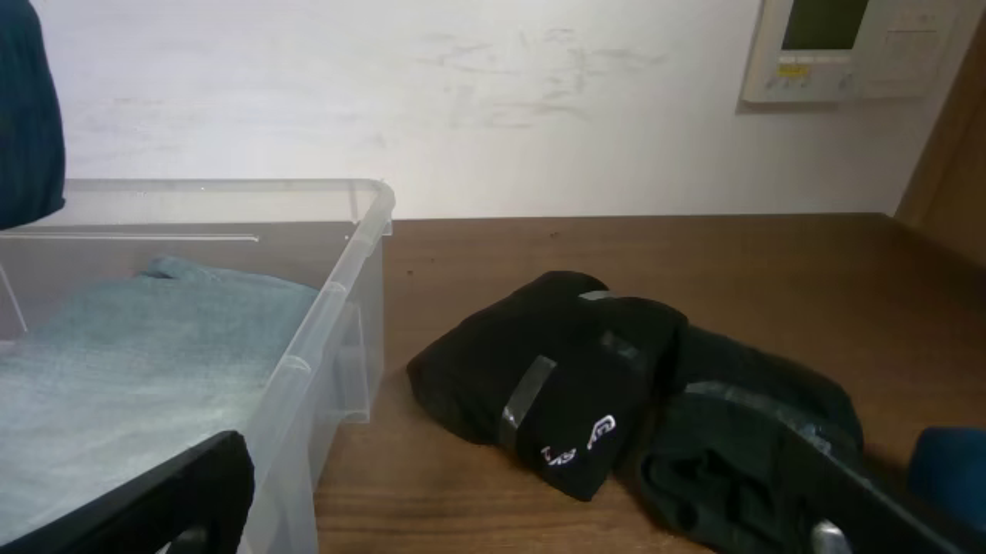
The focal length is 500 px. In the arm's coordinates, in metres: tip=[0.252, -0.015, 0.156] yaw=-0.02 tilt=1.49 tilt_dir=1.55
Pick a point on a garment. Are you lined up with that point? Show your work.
Garment: at (139, 374)
Spot straight below the gripper: below the picture
Offset right in the picture: about -0.199 m
Offset up in the picture: about 0.150 m
Picture right, in the arm's axes = (cos(yaw), sin(yaw)) = (cos(-0.02), sin(-0.02)) = (1.000, -0.020)
Picture up, in the arm's axes = (-sin(yaw), cos(yaw)) = (0.020, 1.000)
Move = offset right * picture right + offset up * picture up = -0.199 * (1.000, -0.020) + 0.150 * (0.020, 1.000) = (-0.196, 0.154) m
Target = tip + move = (0.252, -0.015) + (-0.196, 0.154) = (0.056, 0.139) m
Distance to move = sqrt((-0.196)^2 + 0.154^2) = 0.249 m
Lined up (within 0.02 m)? 0.249 >= 0.02, so no
